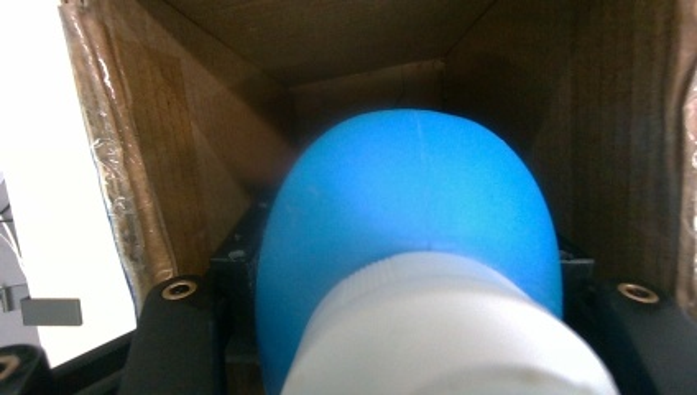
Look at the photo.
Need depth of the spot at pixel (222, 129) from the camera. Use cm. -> 10.2 centimetres
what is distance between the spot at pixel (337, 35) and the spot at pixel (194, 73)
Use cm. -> 5.5 centimetres
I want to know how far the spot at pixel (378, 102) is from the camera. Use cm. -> 20.7 centimetres
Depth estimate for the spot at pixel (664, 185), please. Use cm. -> 6.2 centimetres
